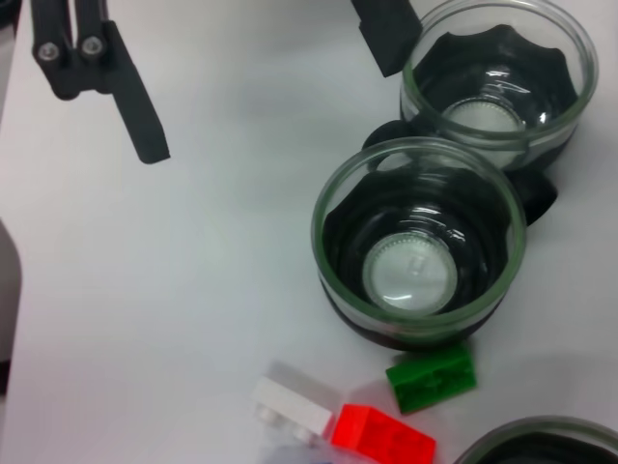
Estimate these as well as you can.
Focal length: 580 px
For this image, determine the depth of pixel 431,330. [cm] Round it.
~20 cm
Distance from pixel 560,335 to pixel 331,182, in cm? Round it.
~11 cm
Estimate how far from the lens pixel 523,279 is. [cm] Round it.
~24 cm
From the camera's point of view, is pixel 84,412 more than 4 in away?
yep
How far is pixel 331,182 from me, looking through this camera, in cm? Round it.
~23 cm
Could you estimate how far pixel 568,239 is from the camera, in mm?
~249 mm
